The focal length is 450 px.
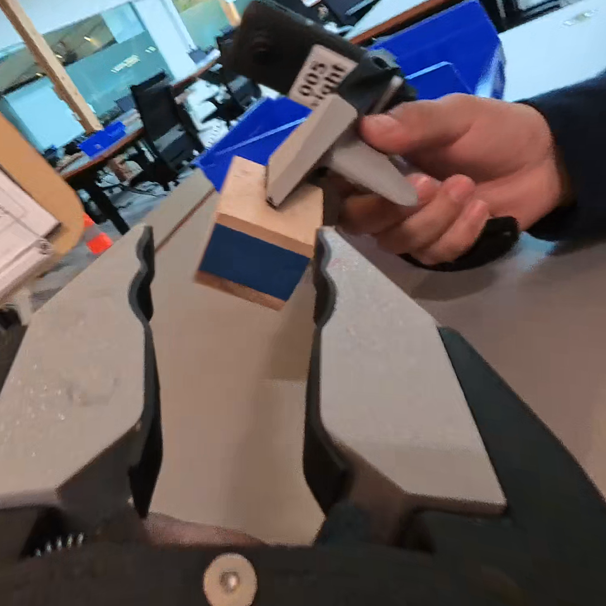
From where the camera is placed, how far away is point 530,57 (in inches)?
22.69

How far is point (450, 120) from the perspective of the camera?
231 mm

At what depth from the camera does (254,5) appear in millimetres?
249

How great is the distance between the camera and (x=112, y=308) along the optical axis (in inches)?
3.60

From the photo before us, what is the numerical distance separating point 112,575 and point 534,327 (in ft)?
0.83

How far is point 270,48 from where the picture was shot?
0.26m

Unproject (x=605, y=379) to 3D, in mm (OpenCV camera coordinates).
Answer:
(129, 31, 224)

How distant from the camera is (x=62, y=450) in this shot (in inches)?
2.55

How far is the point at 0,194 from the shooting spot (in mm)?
378

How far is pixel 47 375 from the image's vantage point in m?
0.08

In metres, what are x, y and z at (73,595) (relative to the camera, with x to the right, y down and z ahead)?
(-0.025, 0.031, 0.048)

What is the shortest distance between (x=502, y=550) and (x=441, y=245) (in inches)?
8.00

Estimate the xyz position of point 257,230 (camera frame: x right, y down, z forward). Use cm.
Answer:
(-1.7, -2.6, 15.6)

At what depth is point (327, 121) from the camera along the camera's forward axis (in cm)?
18.0
